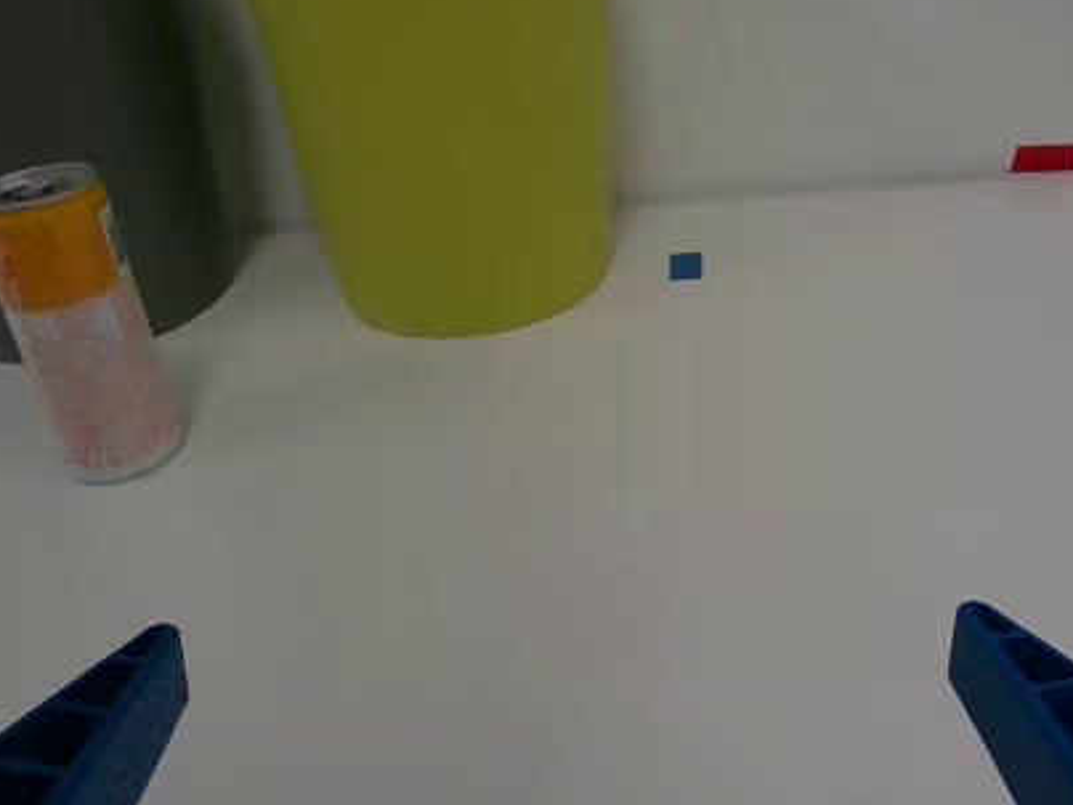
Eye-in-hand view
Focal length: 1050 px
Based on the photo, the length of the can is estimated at 13.8 centimeters.
